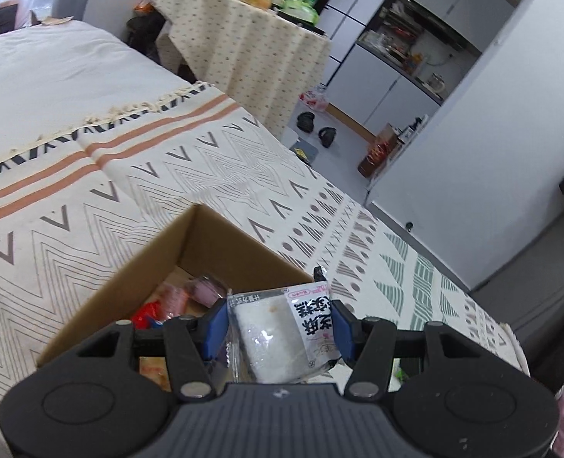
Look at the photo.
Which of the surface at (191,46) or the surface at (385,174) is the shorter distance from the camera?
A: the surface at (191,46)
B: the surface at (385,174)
A: the surface at (191,46)
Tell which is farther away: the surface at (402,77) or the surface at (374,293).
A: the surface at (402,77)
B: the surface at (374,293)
A: the surface at (402,77)
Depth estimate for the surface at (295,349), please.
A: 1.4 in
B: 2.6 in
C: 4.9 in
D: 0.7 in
C: 4.9 in
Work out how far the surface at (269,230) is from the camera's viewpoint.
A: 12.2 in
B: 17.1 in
B: 17.1 in
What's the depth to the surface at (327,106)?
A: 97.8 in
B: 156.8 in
A: 97.8 in
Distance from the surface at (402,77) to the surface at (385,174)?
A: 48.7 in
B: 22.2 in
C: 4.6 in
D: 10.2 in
A: 48.7 in
